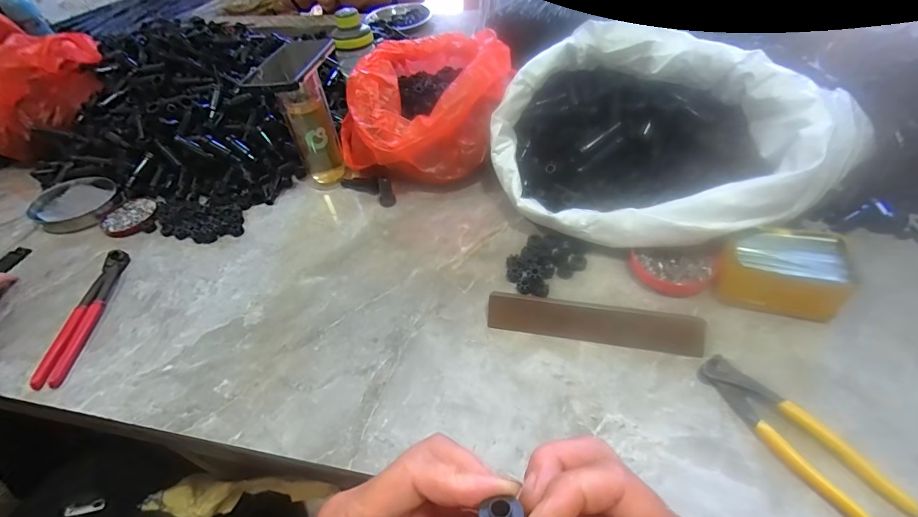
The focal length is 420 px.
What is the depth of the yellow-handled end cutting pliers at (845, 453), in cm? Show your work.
Edges: (716, 354), (909, 515)
Physical span parallel to the image plane ~ 21.4 cm
Span in pixels = sqrt((909 - 716)**2 + (515 - 354)**2) = 251 px
Depth = focal length * physical span / span in pixels = 420 * 21.4 / 251 = 35.8 cm
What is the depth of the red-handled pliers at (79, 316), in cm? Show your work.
Edges: (123, 250), (38, 390)
Physical span parallel to the image plane ~ 20.5 cm
Span in pixels = sqrt((123 - 38)**2 + (390 - 250)**2) = 164 px
Depth = focal length * physical span / span in pixels = 420 * 20.5 / 164 = 52.5 cm
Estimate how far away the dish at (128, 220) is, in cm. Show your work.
Edges: (106, 235), (155, 201)
Physical span parallel to the image plane ~ 9.3 cm
Span in pixels = sqrt((155 - 106)**2 + (235 - 201)**2) = 60 px
Depth = focal length * physical span / span in pixels = 420 * 9.3 / 60 = 65.1 cm
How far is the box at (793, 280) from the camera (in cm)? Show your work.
Edges: (719, 259), (855, 283)
Physical span parallel to the image plane ~ 15.0 cm
Span in pixels = sqrt((855 - 719)**2 + (283 - 259)**2) = 138 px
Depth = focal length * physical span / span in pixels = 420 * 15.0 / 138 = 45.7 cm
